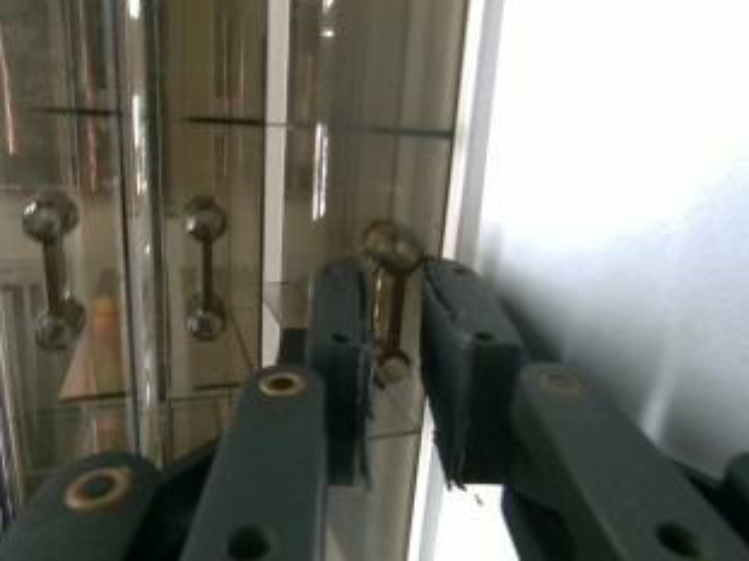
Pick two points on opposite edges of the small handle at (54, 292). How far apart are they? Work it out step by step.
Real size ≈ 3.1 cm
Edges: (49, 191), (57, 347)
Size in the image = √((57 − 49)² + (347 − 191)²) = 156 px
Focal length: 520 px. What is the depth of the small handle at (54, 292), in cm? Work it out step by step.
Distance = focal length × real size ÷ size in the image = 520 × 3.1 ÷ 156 = 10.3 cm
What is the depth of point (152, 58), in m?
0.098
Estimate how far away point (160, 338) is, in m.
0.115
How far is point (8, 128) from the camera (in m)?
0.093
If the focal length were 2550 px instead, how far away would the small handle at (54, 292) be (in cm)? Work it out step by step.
Distance = focal length × real size ÷ size in the image = 2550 × 3.1 ÷ 156 = 50.7 cm
